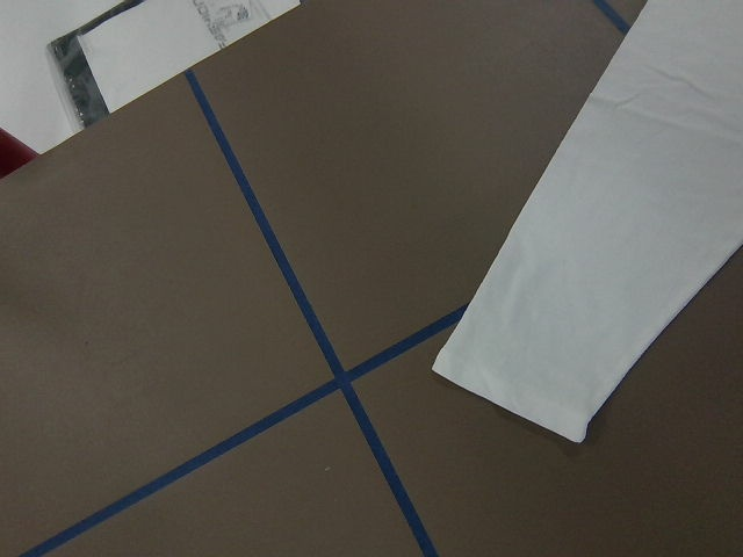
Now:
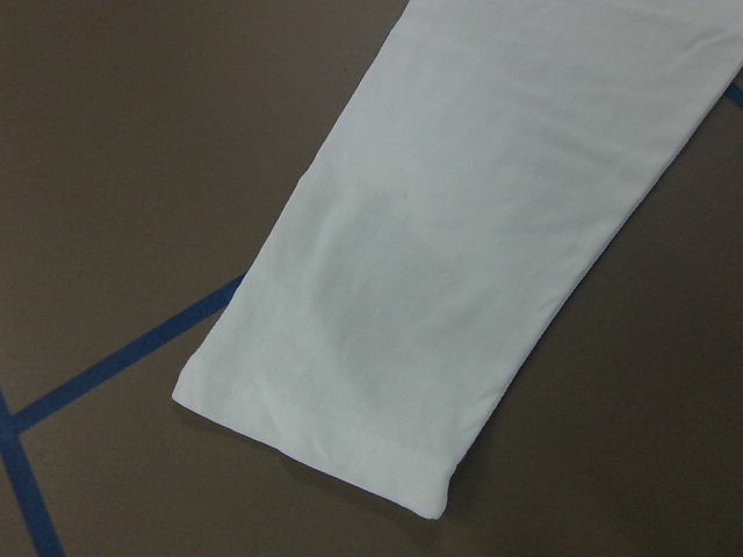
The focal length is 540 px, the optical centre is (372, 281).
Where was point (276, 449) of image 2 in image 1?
[490, 401]
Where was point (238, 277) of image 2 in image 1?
[463, 306]
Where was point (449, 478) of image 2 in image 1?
[587, 423]
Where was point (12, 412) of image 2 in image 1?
[345, 370]
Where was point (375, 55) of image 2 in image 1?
[546, 166]
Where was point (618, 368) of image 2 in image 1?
[689, 373]
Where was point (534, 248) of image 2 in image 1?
[643, 299]
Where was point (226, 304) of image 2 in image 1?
[459, 320]
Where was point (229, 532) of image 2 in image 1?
[466, 441]
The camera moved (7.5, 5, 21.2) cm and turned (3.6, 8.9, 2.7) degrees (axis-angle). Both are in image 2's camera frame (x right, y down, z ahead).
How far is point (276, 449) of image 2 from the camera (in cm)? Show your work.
In image 1: (490, 401)
Lens distortion: small
Corrected for the turn = (490, 401) rotated by (-3.6, -8.9, -2.7) degrees = (412, 430)
Disparity in x = 412 − 276 = 136 px
Pixels from centre = 412 − 372 = 40 px
Depth = (focal length × move right − pixels from centre × move ahead) / disparity = (540 × 7.5 − 40 × 21.2) / 136 = (4050 − 848) / 136 = 3202 / 136 = 23.5 cm
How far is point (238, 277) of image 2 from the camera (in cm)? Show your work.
In image 1: (463, 306)
Lens distortion: small
Corrected for the turn = (463, 306) rotated by (-3.6, -8.9, -2.7) degrees = (380, 337)
Disparity in x = 380 − 238 = 142 px
Pixels from centre = 380 − 372 = 8 px
Depth = (focal length × move right − pixels from centre × move ahead) / disparity = (540 × 7.5 − 8 × 21.2) / 142 = (4050 − 169.6) / 142 = 3880.4 / 142 = 27.3 cm
